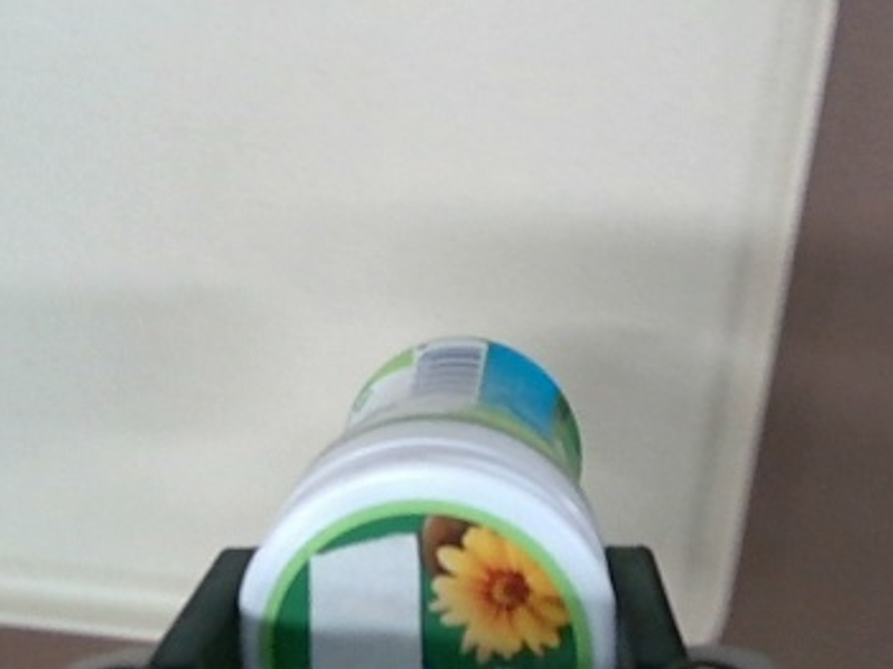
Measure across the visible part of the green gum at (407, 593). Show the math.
True span ≈ 5.0 cm
Edge pixels: (241, 629), (604, 551)
Span in pixels = √((604 − 241)² + (629 − 551)²) = 371 px
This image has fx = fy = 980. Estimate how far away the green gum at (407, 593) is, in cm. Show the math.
Depth = focal length × true span / span in pixels = 980 × 5.0 / 371 = 13.2 cm
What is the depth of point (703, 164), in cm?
31.6
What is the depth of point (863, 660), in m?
0.36
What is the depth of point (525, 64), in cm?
30.9
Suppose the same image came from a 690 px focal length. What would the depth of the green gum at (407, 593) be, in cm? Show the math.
Depth = focal length × true span / span in pixels = 690 × 5.0 / 371 = 9.3 cm
